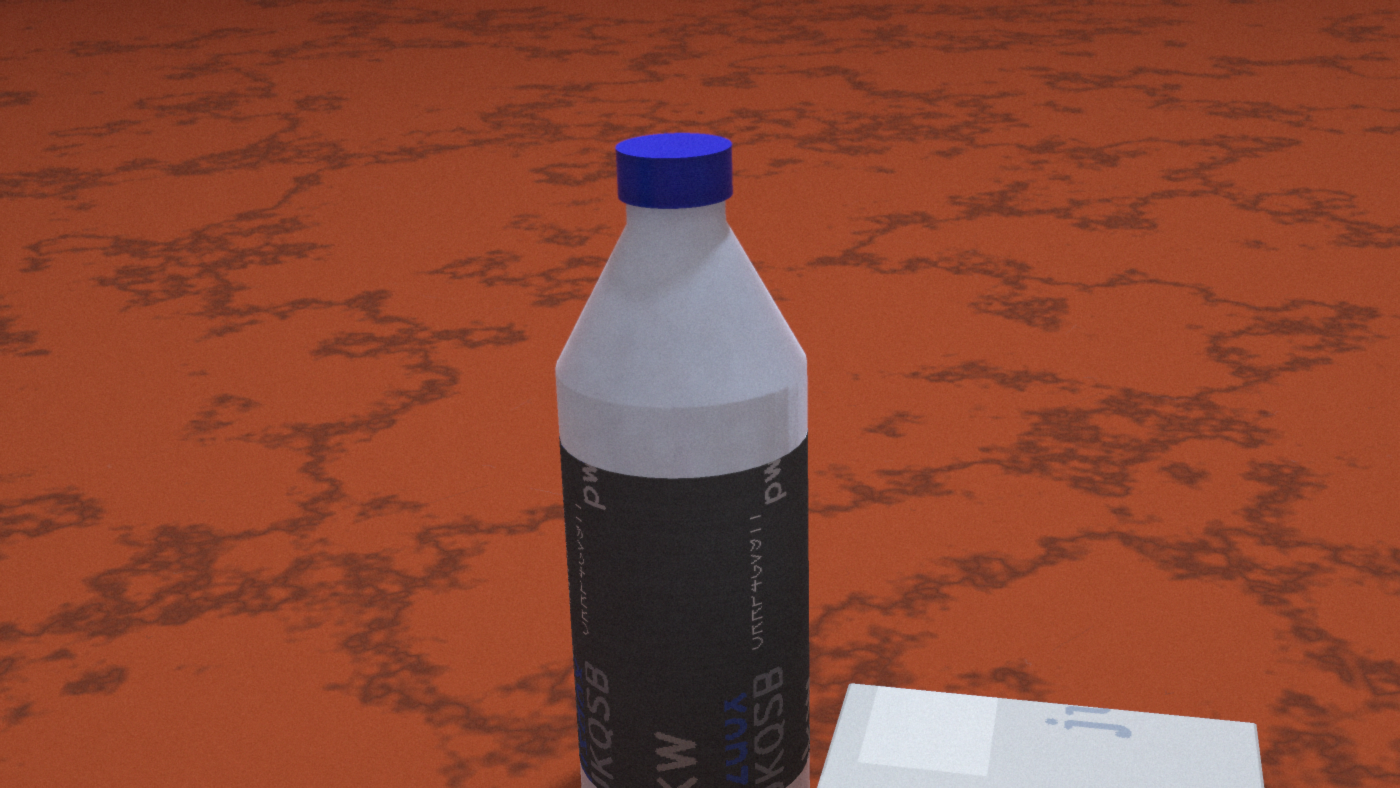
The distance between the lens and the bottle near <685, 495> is 427 mm.
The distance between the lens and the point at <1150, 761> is 391 mm.
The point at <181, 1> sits 2316 mm from the camera.
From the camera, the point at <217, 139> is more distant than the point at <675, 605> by 982 mm.
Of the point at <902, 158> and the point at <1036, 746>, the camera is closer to the point at <1036, 746>.
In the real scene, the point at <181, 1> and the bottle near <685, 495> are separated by 2101 mm, point to point.
